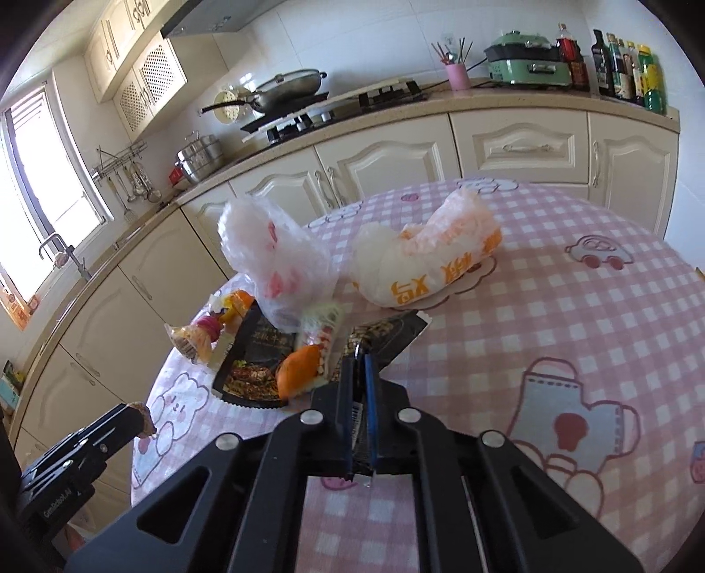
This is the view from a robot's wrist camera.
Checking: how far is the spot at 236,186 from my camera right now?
The z-distance from the camera to the spot at 236,186 is 916 mm.
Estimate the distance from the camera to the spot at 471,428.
In this image, the depth of the spot at 471,428 is roughly 121 mm.
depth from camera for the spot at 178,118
The range from the camera to the spot at 178,118 is 1263 mm.
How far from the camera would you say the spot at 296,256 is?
Seen from the camera, the spot at 296,256 lies at a depth of 202 mm.
